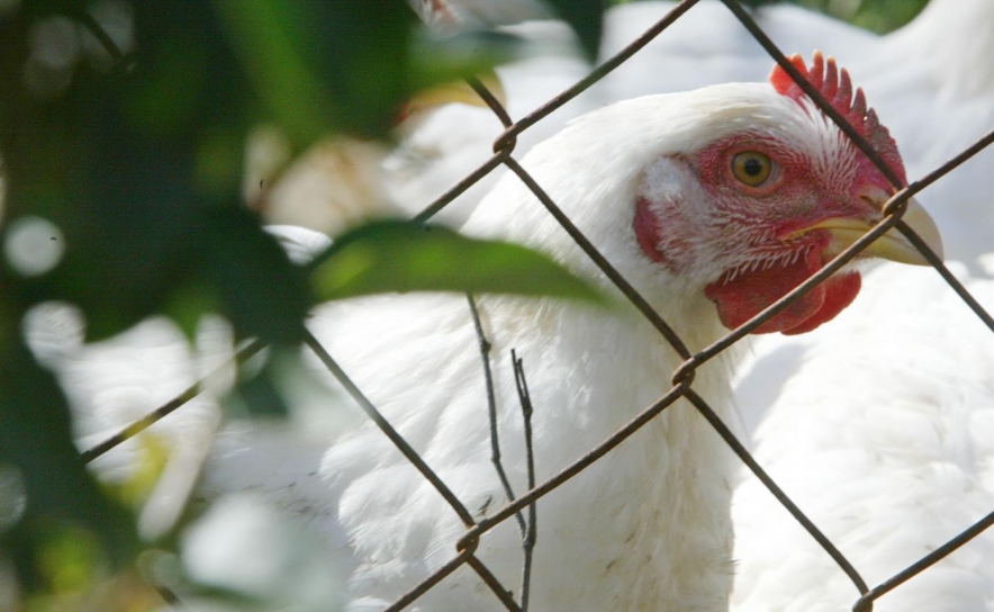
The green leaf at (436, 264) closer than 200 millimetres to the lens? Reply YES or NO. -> NO
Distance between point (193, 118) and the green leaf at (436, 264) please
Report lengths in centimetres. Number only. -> 5.9
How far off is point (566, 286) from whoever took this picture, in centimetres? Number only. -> 40.5
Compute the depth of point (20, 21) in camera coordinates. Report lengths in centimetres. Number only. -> 39.3
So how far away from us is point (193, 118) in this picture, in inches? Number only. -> 15.6
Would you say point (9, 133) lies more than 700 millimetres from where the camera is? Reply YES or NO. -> NO
